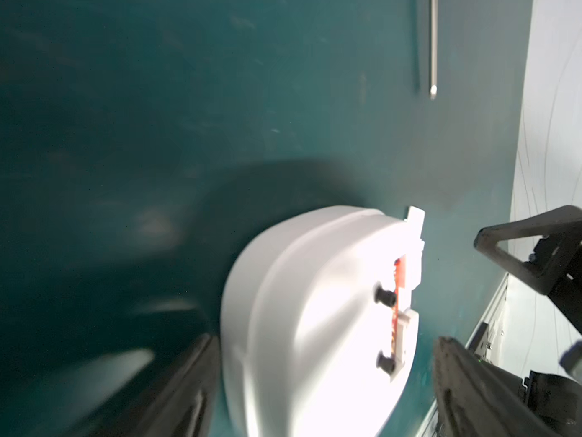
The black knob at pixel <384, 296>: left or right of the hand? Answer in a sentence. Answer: From the hand's current position, the black knob at pixel <384, 296> is to the right.
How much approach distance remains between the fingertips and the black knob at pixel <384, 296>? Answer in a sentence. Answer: Only counting the approach direction, the black knob at pixel <384, 296> is forward of the fingertip plane by 0.9 inches.
